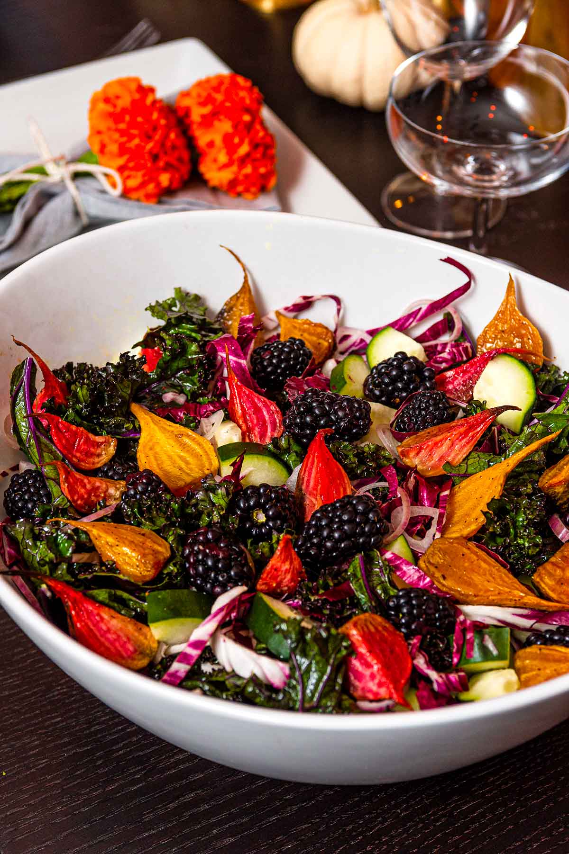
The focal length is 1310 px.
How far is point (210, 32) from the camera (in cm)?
87.8
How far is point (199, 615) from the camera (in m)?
0.43
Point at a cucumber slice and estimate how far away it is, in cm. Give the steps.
Pixel: (508, 390)
Opposite edges: (495, 356), (520, 429)
Size in the image = √((520 − 495)² + (429 − 356)²) = 77 px
Real size ≈ 3.0 cm
Distance = focal length × real size ÷ size in the image = 1310 × 3.0 ÷ 77 = 51.0 cm
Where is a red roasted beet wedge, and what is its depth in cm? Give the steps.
Pixel: (446, 442)
Opposite edges: (405, 463), (517, 407)
Size in the image = √((517 − 405)² + (463 − 407)²) = 125 px
Real size ≈ 4.7 cm
Distance = focal length × real size ÷ size in the image = 1310 × 4.7 ÷ 125 = 49.3 cm
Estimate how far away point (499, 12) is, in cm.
72.5
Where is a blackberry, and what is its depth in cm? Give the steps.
Pixel: (341, 531)
Opposite edges: (298, 554), (379, 511)
Size in the image = √((379 − 298)² + (554 − 511)²) = 92 px
Real size ≈ 3.1 cm
Distance = focal length × real size ÷ size in the image = 1310 × 3.1 ÷ 92 = 44.1 cm
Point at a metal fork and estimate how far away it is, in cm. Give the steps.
Pixel: (135, 39)
Opposite edges: (100, 58), (155, 27)
Size in the image = √((155 − 100)² + (58 − 27)²) = 63 px
Real size ≈ 4.2 cm
Distance = focal length × real size ÷ size in the image = 1310 × 4.2 ÷ 63 = 87.3 cm
